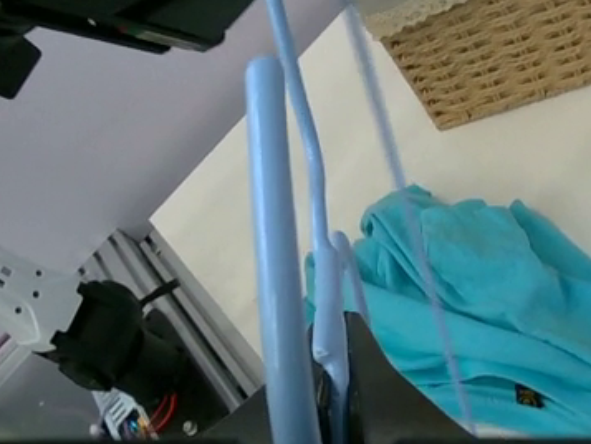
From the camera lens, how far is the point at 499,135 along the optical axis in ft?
1.960

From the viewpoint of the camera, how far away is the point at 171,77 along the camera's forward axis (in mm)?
864

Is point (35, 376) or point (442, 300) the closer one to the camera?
point (442, 300)

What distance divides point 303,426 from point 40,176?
0.829 meters

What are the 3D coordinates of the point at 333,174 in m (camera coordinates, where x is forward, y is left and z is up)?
(0.709, -0.042, 0.051)

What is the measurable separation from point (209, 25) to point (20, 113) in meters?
0.696

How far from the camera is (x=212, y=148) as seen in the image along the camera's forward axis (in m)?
0.935

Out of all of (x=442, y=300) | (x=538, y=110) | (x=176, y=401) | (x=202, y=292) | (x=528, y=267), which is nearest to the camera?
(x=528, y=267)

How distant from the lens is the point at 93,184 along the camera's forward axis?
0.873m

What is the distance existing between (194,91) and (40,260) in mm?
303

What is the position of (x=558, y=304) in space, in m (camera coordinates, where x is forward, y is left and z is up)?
(0.435, -0.182, -0.057)

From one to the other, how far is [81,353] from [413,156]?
0.361 metres

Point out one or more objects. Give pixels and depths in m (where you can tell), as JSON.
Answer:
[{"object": "hanger", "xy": [278, 249]}, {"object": "t-shirt", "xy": [538, 315], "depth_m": 0.426}]

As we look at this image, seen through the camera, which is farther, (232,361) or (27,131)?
(27,131)

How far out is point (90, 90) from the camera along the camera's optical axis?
2.698ft

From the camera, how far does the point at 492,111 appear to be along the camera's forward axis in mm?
612

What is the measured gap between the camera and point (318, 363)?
0.351ft

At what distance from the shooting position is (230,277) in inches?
28.15
